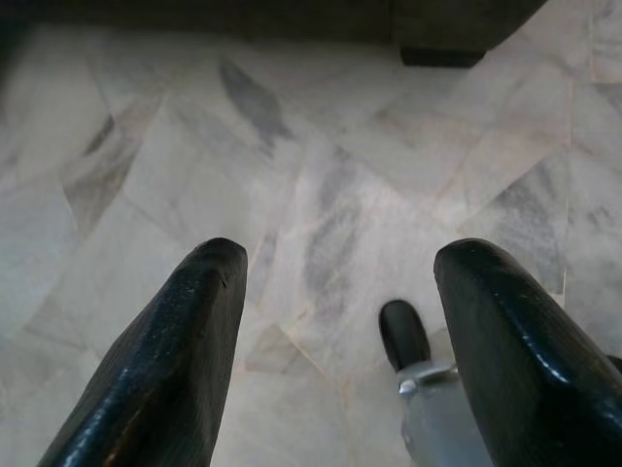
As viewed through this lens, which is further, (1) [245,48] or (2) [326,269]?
(1) [245,48]

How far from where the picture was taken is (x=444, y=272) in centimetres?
9.9

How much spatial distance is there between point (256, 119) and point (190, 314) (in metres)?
0.760

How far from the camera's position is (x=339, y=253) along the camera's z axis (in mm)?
696

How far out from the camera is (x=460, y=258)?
0.293ft

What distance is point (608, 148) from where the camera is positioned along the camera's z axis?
653 mm

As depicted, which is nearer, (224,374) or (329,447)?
(224,374)

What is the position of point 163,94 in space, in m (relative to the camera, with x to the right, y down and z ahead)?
(-0.322, -0.299, 0.829)

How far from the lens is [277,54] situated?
0.811m

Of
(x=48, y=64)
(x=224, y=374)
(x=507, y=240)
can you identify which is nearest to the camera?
(x=224, y=374)

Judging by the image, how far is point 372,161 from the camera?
0.715 meters

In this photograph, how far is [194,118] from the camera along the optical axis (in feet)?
2.639

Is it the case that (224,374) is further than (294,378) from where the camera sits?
No

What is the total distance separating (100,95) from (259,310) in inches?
23.40

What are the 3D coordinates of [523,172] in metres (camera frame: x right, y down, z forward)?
(0.356, -0.108, 0.669)

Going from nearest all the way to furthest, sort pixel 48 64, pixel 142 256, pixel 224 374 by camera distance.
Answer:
pixel 224 374
pixel 142 256
pixel 48 64

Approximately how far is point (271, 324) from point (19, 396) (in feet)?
1.828

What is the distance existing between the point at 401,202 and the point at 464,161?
13.1cm

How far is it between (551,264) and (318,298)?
1.284ft

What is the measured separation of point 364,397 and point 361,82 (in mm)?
580

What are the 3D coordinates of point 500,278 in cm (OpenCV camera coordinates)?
(3.5, 0.8, 7.4)

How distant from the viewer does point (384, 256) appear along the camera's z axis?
683 millimetres

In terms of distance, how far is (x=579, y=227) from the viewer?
643 mm
